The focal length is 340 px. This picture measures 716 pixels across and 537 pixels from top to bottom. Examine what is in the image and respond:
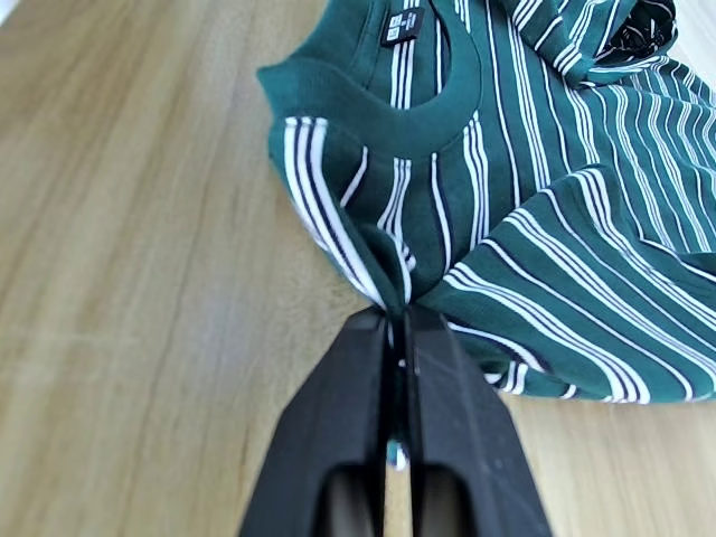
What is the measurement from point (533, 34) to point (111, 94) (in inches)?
8.82

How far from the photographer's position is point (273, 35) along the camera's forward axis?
141 mm

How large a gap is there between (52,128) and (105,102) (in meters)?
0.018

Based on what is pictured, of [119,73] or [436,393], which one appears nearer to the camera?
[436,393]

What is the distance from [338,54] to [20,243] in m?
0.125

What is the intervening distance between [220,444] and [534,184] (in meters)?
0.163

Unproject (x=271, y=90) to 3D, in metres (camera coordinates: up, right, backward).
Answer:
(0.071, -0.034, -0.122)

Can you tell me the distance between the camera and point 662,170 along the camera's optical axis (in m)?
0.222

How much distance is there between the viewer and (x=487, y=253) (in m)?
0.128

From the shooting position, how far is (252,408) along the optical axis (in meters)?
0.096

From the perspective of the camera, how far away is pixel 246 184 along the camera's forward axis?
0.371ft

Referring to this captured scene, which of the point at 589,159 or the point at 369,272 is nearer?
the point at 369,272

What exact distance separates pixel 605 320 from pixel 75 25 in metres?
0.229

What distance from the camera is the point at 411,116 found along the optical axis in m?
0.139

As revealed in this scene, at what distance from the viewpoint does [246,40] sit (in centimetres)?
13.7

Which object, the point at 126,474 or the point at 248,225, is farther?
the point at 248,225

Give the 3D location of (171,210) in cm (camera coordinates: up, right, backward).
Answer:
(2.4, -6.0, -10.4)

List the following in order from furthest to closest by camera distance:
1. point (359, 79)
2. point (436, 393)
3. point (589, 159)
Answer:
point (589, 159)
point (359, 79)
point (436, 393)

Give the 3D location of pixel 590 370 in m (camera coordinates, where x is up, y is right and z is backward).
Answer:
(-0.031, 0.085, -0.129)

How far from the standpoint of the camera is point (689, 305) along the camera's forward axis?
167 millimetres

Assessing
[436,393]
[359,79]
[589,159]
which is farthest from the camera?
[589,159]

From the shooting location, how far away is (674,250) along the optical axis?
0.185 meters

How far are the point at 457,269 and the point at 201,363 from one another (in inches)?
3.38
